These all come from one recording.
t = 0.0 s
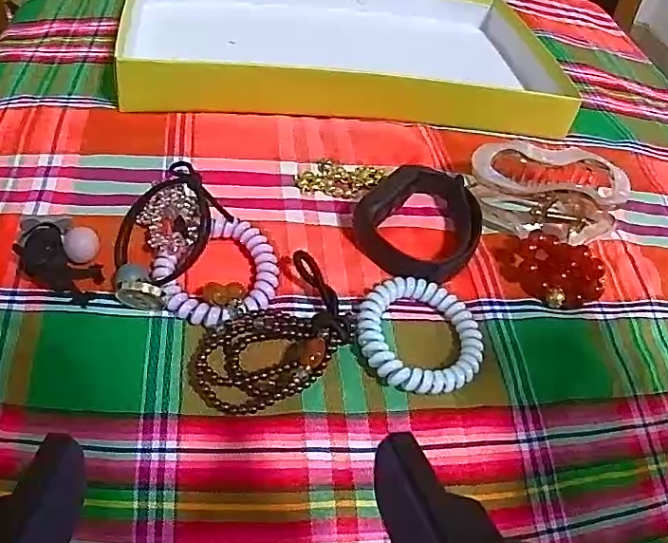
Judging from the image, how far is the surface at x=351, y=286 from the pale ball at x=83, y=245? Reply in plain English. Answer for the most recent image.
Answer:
Looks like 11.3 centimeters.
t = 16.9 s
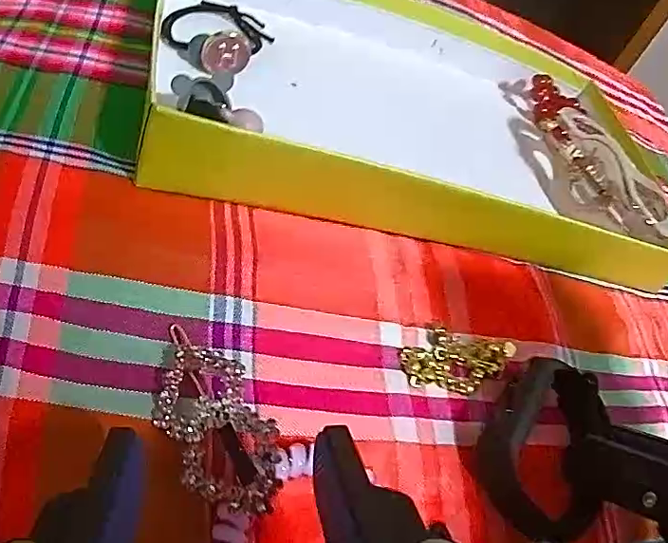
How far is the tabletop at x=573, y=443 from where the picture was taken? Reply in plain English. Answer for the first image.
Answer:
Close to 21.8 centimeters.
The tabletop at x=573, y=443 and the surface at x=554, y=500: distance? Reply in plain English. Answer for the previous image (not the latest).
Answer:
Just about 2.8 centimeters.
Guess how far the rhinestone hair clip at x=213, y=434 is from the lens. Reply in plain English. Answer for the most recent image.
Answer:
14.9 centimeters from the camera.
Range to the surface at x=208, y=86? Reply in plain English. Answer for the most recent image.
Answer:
Close to 20.3 centimeters.
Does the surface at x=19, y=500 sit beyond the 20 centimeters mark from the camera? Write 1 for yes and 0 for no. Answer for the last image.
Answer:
0
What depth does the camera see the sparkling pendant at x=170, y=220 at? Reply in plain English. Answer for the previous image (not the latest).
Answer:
Estimated at 24.3 centimeters.
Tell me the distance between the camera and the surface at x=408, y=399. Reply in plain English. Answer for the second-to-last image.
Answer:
The depth is 21.7 centimeters.
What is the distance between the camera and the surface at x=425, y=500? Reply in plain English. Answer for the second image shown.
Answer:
Its depth is about 16.5 centimeters.
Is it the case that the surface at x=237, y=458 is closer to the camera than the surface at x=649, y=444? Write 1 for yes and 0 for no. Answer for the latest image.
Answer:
1
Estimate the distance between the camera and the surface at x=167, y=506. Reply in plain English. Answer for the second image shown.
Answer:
About 13.3 centimeters.
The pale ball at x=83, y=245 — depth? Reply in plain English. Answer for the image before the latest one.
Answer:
The camera is 22.4 centimeters from the pale ball at x=83, y=245.
